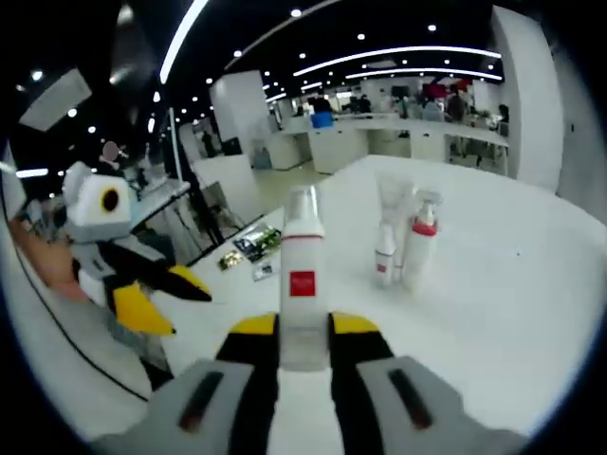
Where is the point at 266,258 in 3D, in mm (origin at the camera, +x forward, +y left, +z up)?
(455, 90, -77)

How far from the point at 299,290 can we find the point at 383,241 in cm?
19.9

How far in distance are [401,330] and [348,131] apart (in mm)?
2600

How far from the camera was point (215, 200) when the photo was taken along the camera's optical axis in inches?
80.84

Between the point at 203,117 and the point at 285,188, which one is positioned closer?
the point at 285,188

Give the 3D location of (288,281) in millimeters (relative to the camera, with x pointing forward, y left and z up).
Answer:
(110, 9, -32)

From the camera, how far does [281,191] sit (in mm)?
2857

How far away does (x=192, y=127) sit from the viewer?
4253mm

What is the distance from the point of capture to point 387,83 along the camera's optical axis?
4454mm

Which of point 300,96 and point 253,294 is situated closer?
point 253,294

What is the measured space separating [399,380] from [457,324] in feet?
0.91

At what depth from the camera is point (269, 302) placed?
34.2cm

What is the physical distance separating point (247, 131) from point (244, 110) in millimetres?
517

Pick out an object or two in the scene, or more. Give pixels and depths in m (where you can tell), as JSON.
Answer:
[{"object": "table", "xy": [511, 276]}, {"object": "red label", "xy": [302, 283], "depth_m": 0.108}, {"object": "clear-capped bottle", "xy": [387, 244]}, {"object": "pump bottle", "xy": [418, 242], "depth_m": 0.239}, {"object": "packets", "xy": [248, 250], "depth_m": 0.493}]

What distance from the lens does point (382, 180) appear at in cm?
25.6

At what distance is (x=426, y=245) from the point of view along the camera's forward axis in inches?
9.25

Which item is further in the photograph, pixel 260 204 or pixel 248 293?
pixel 260 204

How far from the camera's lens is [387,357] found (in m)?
0.06
